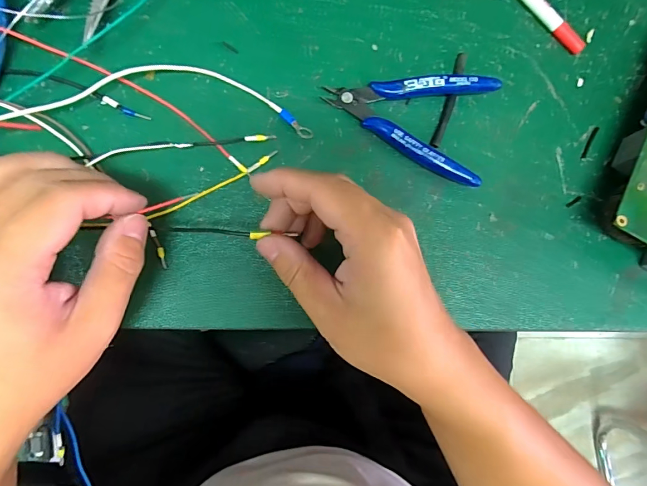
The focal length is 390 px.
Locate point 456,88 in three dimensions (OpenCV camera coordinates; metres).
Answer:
(0.094, -0.109, 0.277)

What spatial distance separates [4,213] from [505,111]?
1.030ft

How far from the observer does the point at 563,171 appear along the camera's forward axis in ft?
0.97

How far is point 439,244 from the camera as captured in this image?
0.920ft

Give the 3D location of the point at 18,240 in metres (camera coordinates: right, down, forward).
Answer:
(-0.123, -0.001, 0.159)

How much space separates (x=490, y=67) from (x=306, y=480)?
0.36 meters

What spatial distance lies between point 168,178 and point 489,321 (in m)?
0.24

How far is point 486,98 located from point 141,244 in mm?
261

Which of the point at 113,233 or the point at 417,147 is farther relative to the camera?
the point at 417,147

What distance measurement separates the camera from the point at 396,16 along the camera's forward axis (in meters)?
0.29

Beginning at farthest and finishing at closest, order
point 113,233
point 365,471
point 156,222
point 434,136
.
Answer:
point 365,471 > point 434,136 > point 156,222 > point 113,233

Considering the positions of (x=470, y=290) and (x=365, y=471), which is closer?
(x=470, y=290)

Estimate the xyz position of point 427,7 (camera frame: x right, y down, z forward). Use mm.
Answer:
(79, -178, 297)

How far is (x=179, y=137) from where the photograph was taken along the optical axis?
26.3cm

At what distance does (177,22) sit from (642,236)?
348 mm

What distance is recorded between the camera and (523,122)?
29.7cm

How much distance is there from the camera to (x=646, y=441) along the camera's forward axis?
1019 mm

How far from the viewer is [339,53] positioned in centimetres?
28.6

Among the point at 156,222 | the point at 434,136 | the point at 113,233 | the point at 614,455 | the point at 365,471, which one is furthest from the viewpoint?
the point at 614,455

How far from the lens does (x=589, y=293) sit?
0.945ft

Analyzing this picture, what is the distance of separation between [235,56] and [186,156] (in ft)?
0.27

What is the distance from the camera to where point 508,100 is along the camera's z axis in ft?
0.98

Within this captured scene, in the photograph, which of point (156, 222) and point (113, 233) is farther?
point (156, 222)
